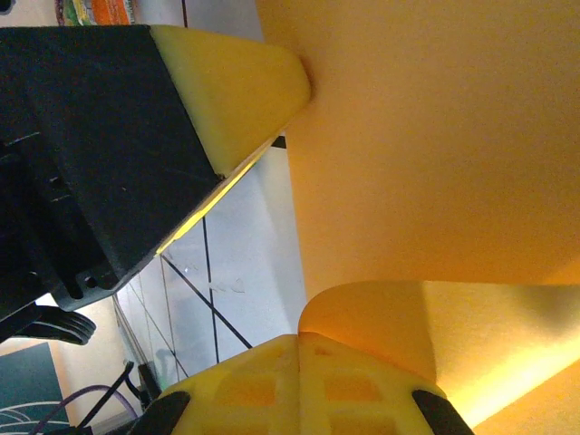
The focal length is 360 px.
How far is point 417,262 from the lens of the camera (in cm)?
8.3

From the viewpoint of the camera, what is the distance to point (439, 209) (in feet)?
0.248

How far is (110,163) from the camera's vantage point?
0.255 feet

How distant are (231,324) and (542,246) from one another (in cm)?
15.6

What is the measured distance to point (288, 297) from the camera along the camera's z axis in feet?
0.440

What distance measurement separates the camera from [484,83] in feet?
0.207

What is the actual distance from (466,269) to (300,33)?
7.5 cm

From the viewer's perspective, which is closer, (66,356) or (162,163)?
(162,163)

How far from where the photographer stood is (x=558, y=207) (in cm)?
5.8

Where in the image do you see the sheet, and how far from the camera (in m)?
(435, 136), 0.073 m

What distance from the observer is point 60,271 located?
0.089 meters

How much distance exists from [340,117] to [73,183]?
0.215 feet

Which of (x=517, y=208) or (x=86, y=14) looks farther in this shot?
(x=86, y=14)

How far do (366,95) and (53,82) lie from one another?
68 millimetres

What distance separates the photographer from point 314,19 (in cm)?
9.4

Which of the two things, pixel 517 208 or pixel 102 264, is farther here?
pixel 102 264

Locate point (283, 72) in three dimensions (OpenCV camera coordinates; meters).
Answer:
(-0.002, -0.038, 0.091)

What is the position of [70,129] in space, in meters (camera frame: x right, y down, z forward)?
(-0.047, -0.020, 0.076)
